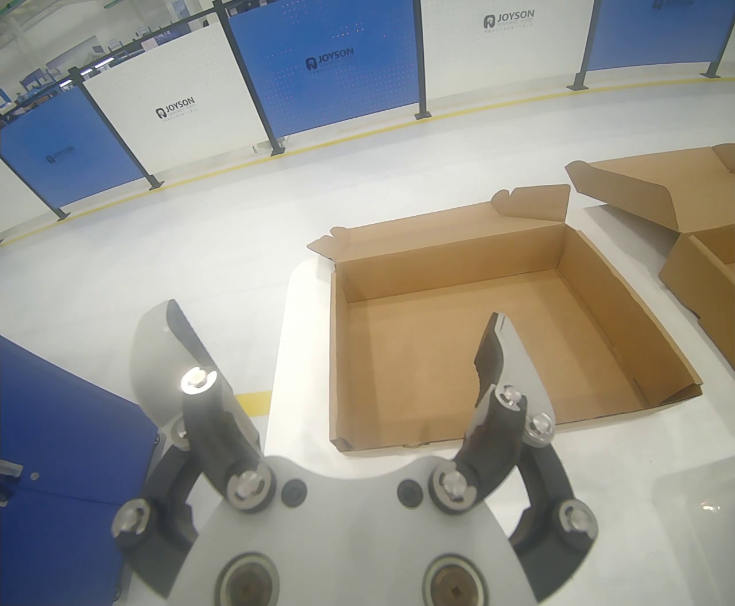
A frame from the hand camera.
estimated 3D distance, the point at (418, 53) to the point at (88, 59) = 2.99 m.
line length the point at (384, 299) to the point at (616, 47) = 3.65 m.
camera depth of the point at (418, 53) = 2.22 m.
the point at (616, 47) camera depth = 2.11 m.
distance between the point at (142, 300) and the point at (223, 85) = 2.03 m.
farther from lens, the point at (184, 58) or the point at (142, 300) = The point at (184, 58).
